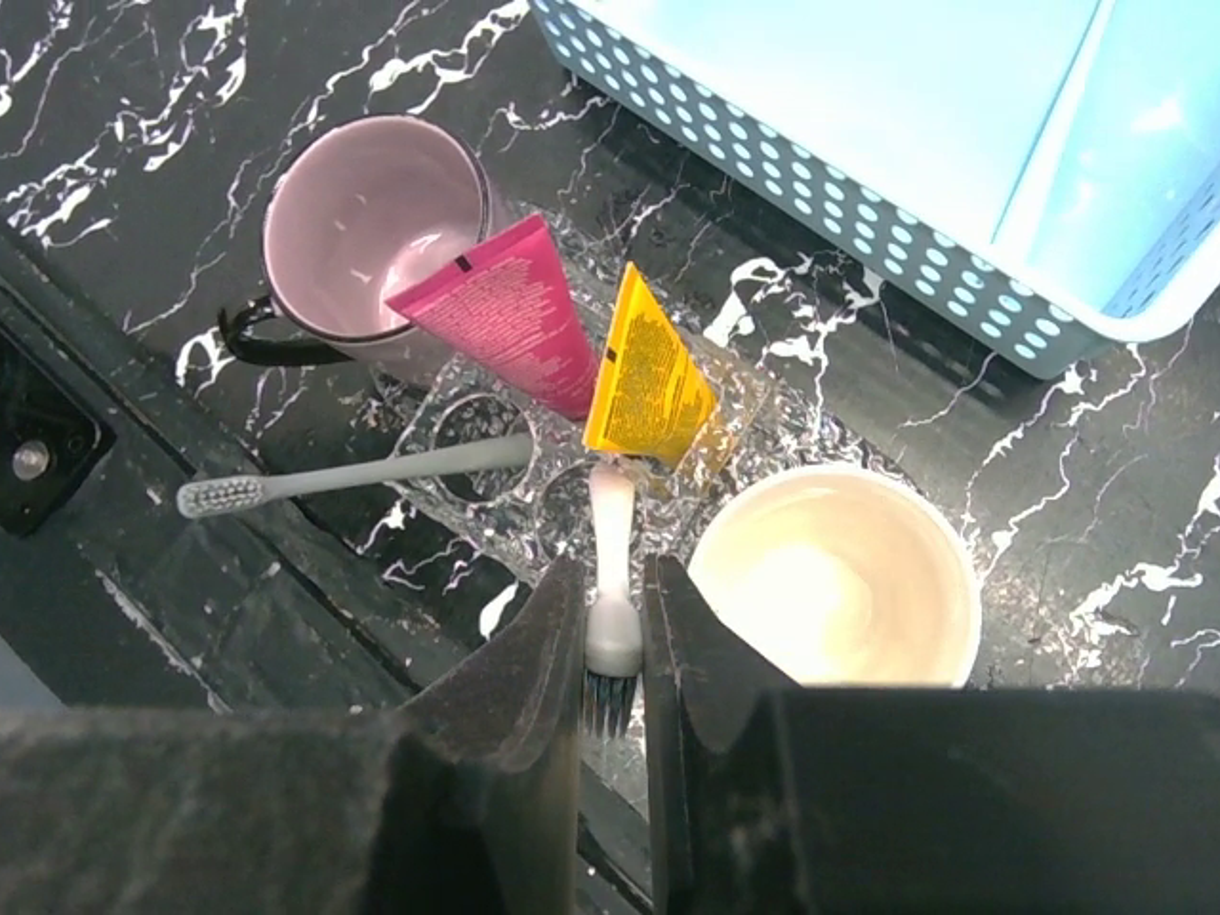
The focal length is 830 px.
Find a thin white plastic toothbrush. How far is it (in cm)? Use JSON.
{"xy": [208, 496], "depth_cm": 22.4}
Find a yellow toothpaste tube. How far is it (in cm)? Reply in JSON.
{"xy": [652, 408], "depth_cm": 23.1}
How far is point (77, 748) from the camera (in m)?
0.032
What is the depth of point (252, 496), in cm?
22.2
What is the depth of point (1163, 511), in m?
0.313
